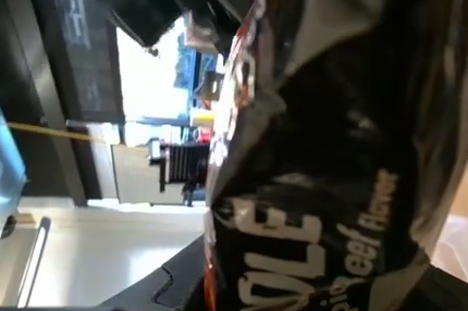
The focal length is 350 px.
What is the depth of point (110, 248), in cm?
409.2
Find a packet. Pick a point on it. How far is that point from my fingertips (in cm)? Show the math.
Where the fingertips would meet: at (284, 236), depth ~ 11.0 cm
Packet: at (347, 107), depth ~ 5.1 cm
Ahead = object depth - fingertip depth = 5.1 - 11.0 = -5.9 cm
Right of the fingertips ~ 0.4 cm
Down from the fingertips ~ -2.9 cm
Straight-line distance = sqrt(ahead**2 + right**2 + down**2) = sqrt((-5.9)**2 + 0.4**2 + (-2.9)**2) = 6.6 cm
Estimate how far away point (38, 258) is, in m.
3.66
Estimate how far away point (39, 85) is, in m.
3.35
